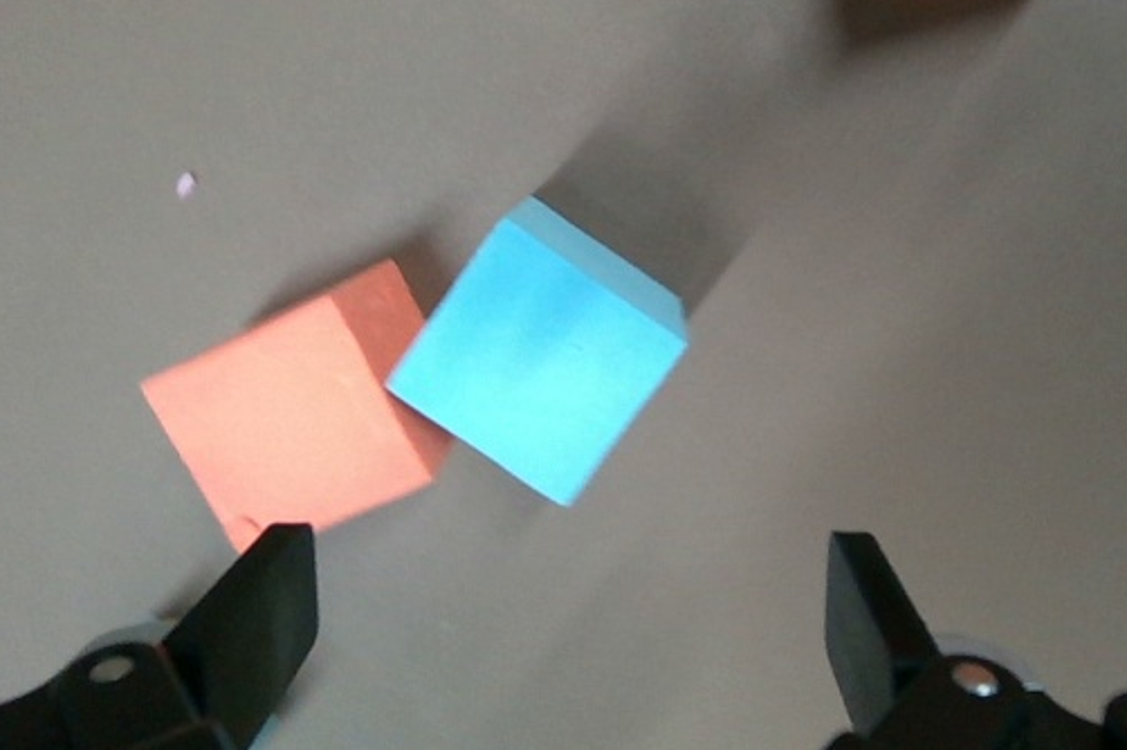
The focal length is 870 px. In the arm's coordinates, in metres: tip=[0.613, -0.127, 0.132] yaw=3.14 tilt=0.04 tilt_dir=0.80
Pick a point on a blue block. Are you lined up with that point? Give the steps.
Blue block: at (537, 353)
Going straight down, the gripper lands at: (597, 437)
Gap right in the picture: about -0.016 m
Gap up in the picture: about 0.024 m
Picture right, in the arm's axes = (cos(yaw), sin(yaw)) = (cos(3.14), sin(3.14)) = (-1.000, 0.002)
Picture up, in the arm's axes = (-sin(yaw), cos(yaw)) = (-0.002, -1.000)
Move = gap right * picture right + gap up * picture up = -0.016 * (-1.000, 0.002) + 0.024 * (-0.002, -1.000) = (0.016, -0.024) m
Goal = tip + move = (0.613, -0.127) + (0.016, -0.024) = (0.629, -0.151) m
Distance to move = sqrt(0.016^2 + (-0.024)^2) = 0.029 m
Lined up (within 0.02 m)? 0.029 >= 0.02, so no
